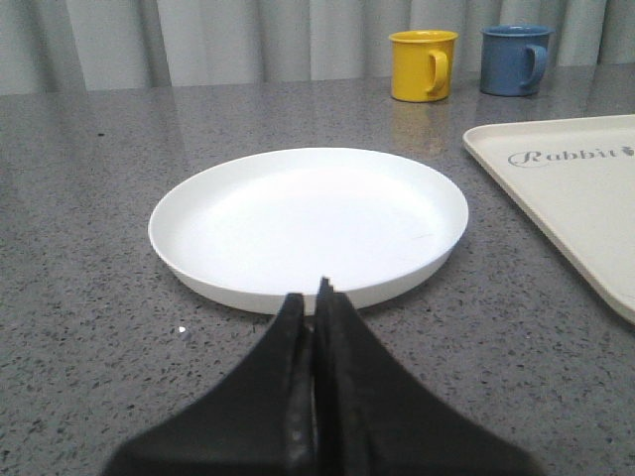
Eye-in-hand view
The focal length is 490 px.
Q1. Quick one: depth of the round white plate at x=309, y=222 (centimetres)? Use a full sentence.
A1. The depth of the round white plate at x=309, y=222 is 31.1 cm.

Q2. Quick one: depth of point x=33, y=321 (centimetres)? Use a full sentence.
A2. The depth of point x=33, y=321 is 23.7 cm.

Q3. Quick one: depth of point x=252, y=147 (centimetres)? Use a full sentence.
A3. The depth of point x=252, y=147 is 45.9 cm.

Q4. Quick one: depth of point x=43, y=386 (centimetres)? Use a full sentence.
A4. The depth of point x=43, y=386 is 19.9 cm.

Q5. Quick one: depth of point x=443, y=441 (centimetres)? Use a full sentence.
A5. The depth of point x=443, y=441 is 6.1 cm.

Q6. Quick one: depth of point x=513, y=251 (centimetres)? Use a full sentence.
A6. The depth of point x=513, y=251 is 26.9 cm.

